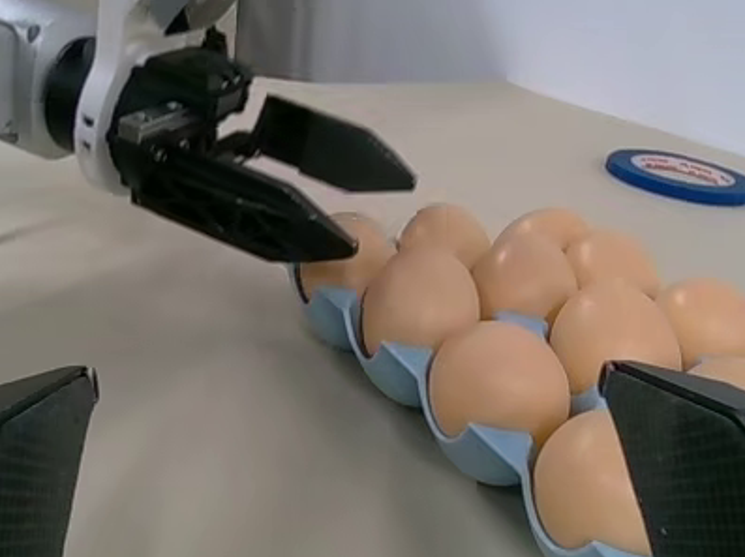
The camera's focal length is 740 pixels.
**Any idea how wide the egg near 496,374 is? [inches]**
1.7

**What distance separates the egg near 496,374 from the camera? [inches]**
8.9

